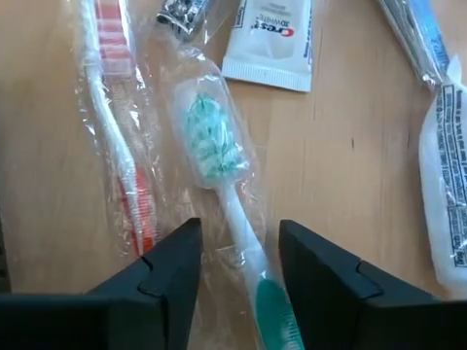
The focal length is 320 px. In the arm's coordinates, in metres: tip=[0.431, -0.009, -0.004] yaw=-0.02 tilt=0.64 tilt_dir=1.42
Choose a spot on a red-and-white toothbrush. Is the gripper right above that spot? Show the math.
Red-and-white toothbrush: at (118, 146)
Going straight down, the gripper lands at: (239, 232)
Error right in the picture ≈ -0.044 m
Error up in the picture ≈ 0.031 m
Picture right, in the arm's axes = (cos(yaw), sin(yaw)) = (cos(-0.02), sin(-0.02)) = (1.000, -0.020)
Picture up, in the arm's axes = (-sin(yaw), cos(yaw)) = (0.020, 1.000)
Move = error right · picture right + error up · picture up = -0.044 · (1.000, -0.020) + 0.031 · (0.020, 1.000) = (-0.043, 0.032) m
Goal = tip + move = (0.431, -0.009) + (-0.043, 0.032) = (0.388, 0.023) m
Length of the move = √((-0.043)² + 0.032²) = 0.054 m
Lined up (within 0.02 m)? 0.054 ≥ 0.02, so no
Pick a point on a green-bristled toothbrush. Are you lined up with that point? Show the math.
Green-bristled toothbrush: at (222, 184)
Going straight down, the gripper lands at: (239, 232)
Error right in the picture ≈ -0.007 m
Error up in the picture ≈ 0.016 m
Picture right, in the arm's axes = (cos(yaw), sin(yaw)) = (cos(-0.02), sin(-0.02)) = (1.000, -0.020)
Picture up, in the arm's axes = (-sin(yaw), cos(yaw)) = (0.020, 1.000)
Move = error right · picture right + error up · picture up = -0.007 · (1.000, -0.020) + 0.016 · (0.020, 1.000) = (-0.007, 0.016) m
Goal = tip + move = (0.431, -0.009) + (-0.007, 0.016) = (0.424, 0.007) m
Length of the move = √((-0.007)² + 0.016²) = 0.017 m
Lined up (within 0.02 m)? 0.017 < 0.02, so yes
